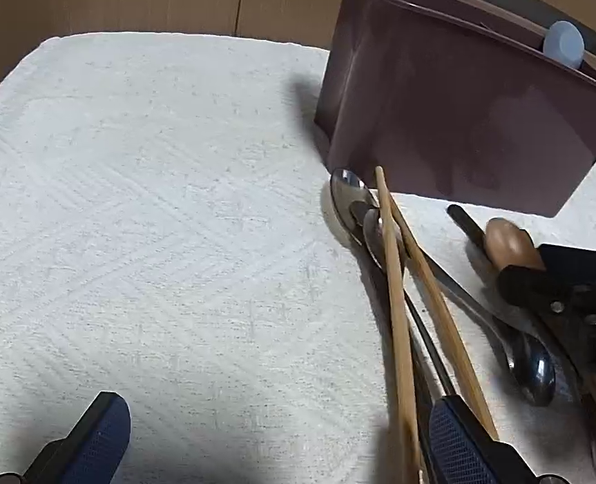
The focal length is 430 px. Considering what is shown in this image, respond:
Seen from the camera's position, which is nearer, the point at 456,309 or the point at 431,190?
the point at 456,309

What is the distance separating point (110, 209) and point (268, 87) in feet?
0.522

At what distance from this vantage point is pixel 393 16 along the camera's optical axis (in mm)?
160

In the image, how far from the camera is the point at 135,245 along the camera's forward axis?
0.169 meters

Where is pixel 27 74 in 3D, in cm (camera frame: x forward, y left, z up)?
(24.6, 19.3, 12.7)

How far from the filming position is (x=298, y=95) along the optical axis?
28.8 centimetres

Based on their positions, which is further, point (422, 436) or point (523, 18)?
point (523, 18)

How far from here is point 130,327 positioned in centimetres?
14.3

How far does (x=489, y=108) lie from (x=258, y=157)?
12.5 centimetres

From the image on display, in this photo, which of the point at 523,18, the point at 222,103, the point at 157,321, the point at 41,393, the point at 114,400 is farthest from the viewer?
the point at 523,18

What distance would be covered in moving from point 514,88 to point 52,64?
307 millimetres

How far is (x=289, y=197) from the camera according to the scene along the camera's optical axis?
210 millimetres

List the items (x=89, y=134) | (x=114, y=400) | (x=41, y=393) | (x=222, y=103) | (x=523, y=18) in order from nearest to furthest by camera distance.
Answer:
(x=114, y=400), (x=41, y=393), (x=89, y=134), (x=222, y=103), (x=523, y=18)

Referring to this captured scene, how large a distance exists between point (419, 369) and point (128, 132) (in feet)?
0.631

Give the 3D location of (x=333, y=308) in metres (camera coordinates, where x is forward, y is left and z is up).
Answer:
(0.168, -0.014, -0.027)

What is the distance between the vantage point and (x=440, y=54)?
0.561 feet

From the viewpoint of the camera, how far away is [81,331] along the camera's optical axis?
0.137 metres

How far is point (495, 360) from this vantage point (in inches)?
6.55

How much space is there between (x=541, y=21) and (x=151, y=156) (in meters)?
0.427

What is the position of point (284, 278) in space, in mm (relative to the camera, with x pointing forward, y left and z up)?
(174, 5, -15)

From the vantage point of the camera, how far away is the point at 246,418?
13.0 centimetres

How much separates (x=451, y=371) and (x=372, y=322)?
39 millimetres

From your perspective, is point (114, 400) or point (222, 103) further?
point (222, 103)
